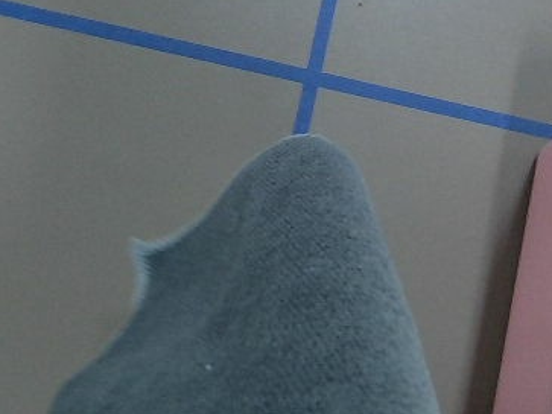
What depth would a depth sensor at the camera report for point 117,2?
~453 millimeters
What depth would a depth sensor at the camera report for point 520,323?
~425 millimeters
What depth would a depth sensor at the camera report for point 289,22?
~459 millimeters
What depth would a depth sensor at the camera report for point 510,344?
~435 millimeters
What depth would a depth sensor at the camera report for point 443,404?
~441 millimeters
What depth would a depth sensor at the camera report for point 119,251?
~441 millimeters
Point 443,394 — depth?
~441 millimeters
